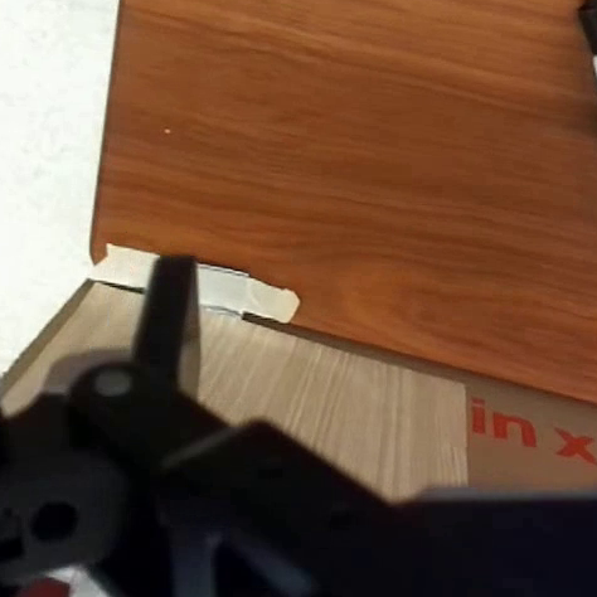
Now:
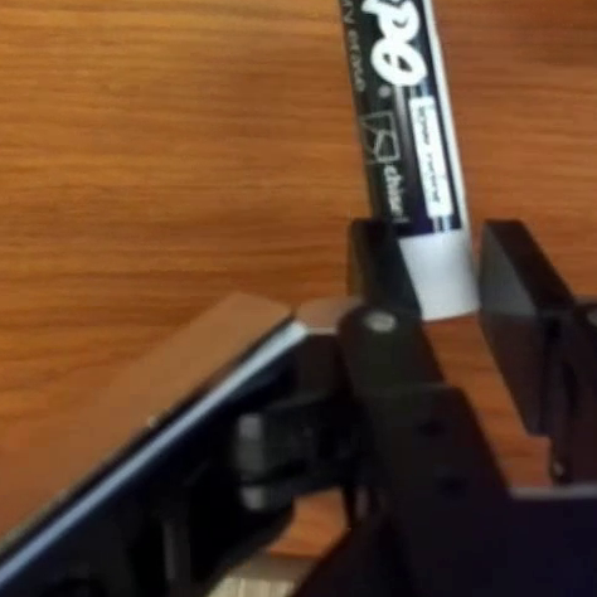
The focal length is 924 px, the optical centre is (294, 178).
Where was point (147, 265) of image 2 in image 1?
[370, 200]
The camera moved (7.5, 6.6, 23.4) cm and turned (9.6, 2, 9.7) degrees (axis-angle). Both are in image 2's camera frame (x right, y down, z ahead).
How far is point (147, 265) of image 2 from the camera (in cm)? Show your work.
Same point in image 1: (370, 200)
Lens distortion: small
With the camera's turn undone = (370, 200) rotated by (-9.6, -2, -9.7) degrees = (355, 345)
Parallax in x = 355 - 147 = 208 px
Pixels from centre = 355 - 294 = 61 px
Depth = (focal length * move right - pixels from centre * move ahead) / parallax = (924 * 7.5 - 61 * 23.4) / 208 = (6930 - 1427.4) / 208 = 5502.6 / 208 = 26.5 cm
